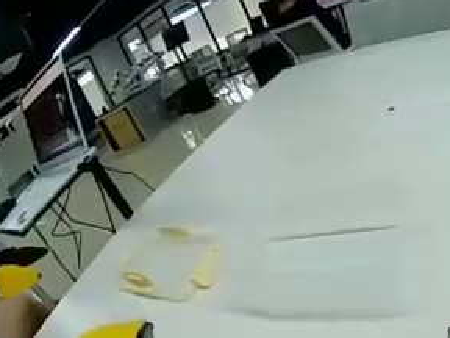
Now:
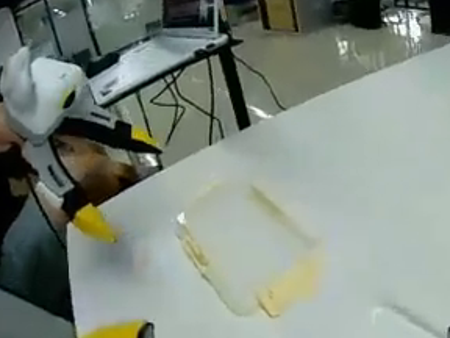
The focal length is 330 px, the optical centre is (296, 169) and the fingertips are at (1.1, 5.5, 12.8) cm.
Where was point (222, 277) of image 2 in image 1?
[166, 286]
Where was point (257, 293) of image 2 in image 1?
[191, 279]
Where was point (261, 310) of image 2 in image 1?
[198, 289]
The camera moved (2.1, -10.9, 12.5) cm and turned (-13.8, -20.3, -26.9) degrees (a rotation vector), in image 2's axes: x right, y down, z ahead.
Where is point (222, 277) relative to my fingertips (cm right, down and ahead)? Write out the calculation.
Match in image 1: (166, 286)
Lens distortion: large, but it has little effect on this depth
Without the rotation = (166, 286) rotated by (13.8, 20.3, 26.9) degrees = (272, 161)
Parallax in y = 161 − 277 = -116 px
Pixels from centre = 161 − 169 = -8 px
Depth = (focal length × move down − pixels from centre × move ahead) / parallax = (330 × (-10.9) − (-8) × 12.5) / (-116) = (-3597 − (-100)) / (-116) = -3497 / (-116) = 30.1 cm
Right of the camera ≈ -7.1 cm
Down from the camera ≈ 10.5 cm
From the fingertips = (right, down, depth) − fingertips = (-7.1, 10.5, 30.1) − (1.1, 5.5, 12.8) = (-8.2, 5.0, 17.3) cm
Between the fingers? no
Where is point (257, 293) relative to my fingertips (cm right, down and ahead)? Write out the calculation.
Match in image 1: (191, 279)
Lens distortion: large, but it has little effect on this depth
Without the rotation = (191, 279) rotated by (13.8, 20.3, 26.9) degrees = (292, 166)
Parallax in y = 166 − 293 = -127 px
Pixels from centre = 166 − 169 = -3 px
Depth = (focal length × move down − pixels from centre × move ahead) / parallax = (330 × (-10.9) − (-3) × 12.5) / (-127) = (-3597 − (-37.5)) / (-127) = -3559.5 / (-127) = 28.0 cm
Right of the camera ≈ -3.5 cm
Down from the camera ≈ 11.1 cm
From the fingertips = (right, down, depth) − fingertips = (-3.5, 11.1, 28.0) − (1.1, 5.5, 12.8) = (-4.6, 5.6, 15.2) cm
Between the fingers? no
